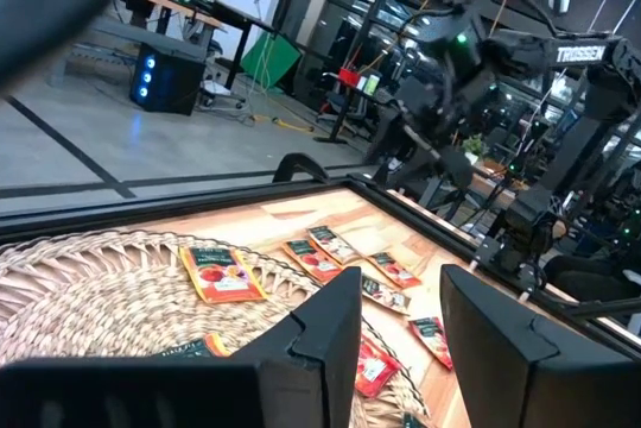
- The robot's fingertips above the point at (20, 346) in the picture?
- Yes.
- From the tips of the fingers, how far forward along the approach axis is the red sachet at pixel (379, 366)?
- Around 18.8 cm to go.
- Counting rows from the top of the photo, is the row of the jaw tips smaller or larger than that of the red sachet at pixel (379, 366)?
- The row number is smaller for the jaw tips.
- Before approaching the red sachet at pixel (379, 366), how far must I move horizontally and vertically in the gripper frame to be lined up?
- Move 0.2 cm to the left and 19.3 cm down.
